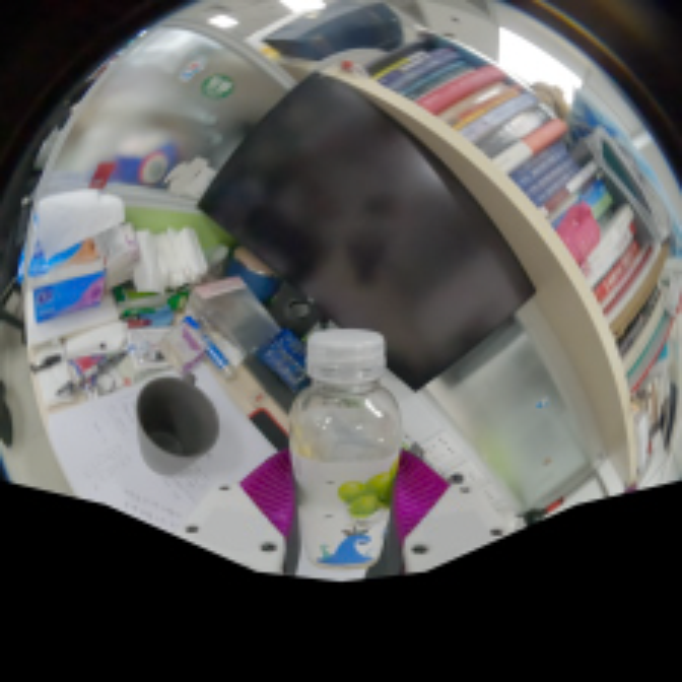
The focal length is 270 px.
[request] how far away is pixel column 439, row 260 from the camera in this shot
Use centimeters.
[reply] Its depth is about 39.7 cm.
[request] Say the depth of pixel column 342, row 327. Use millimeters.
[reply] Roughly 472 mm from the viewpoint.
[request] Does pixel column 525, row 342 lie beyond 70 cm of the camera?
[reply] No.
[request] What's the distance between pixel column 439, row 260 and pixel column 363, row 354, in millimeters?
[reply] Roughly 361 mm in a straight line.
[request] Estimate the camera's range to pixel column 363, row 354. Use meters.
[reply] I'd say 0.096 m.
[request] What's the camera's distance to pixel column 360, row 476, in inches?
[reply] Somewhere near 3.7 in.
